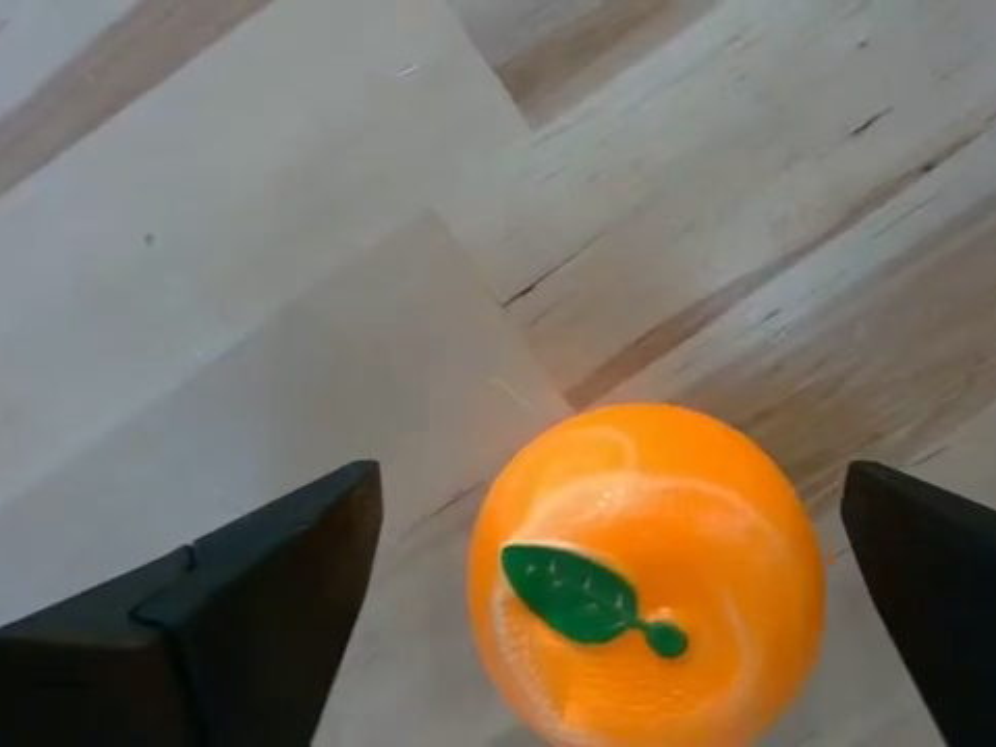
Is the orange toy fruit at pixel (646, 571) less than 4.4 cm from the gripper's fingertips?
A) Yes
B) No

A)

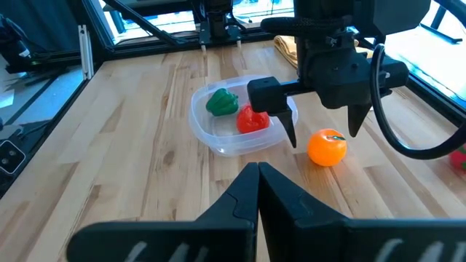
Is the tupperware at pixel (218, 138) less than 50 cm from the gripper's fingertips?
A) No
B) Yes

B)

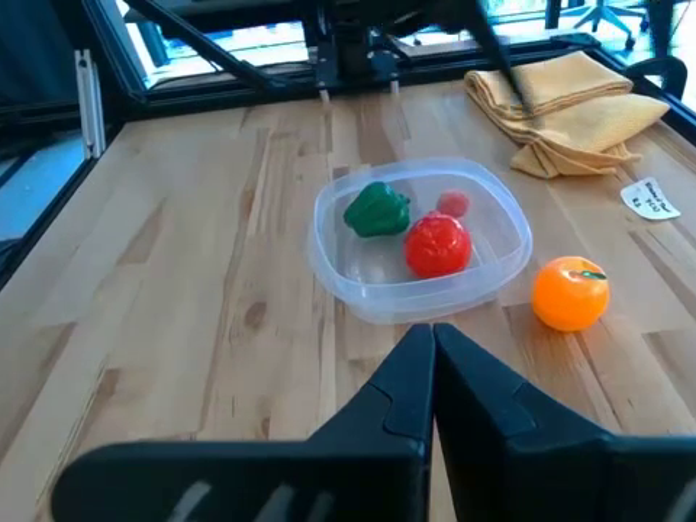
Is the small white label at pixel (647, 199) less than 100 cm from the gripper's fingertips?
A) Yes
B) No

A)

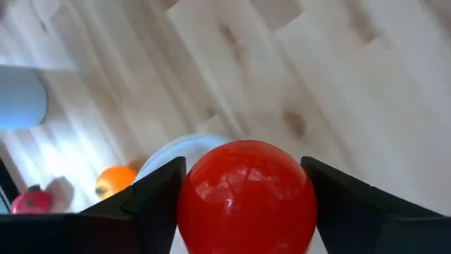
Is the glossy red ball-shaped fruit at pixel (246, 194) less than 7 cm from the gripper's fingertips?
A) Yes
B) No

A)

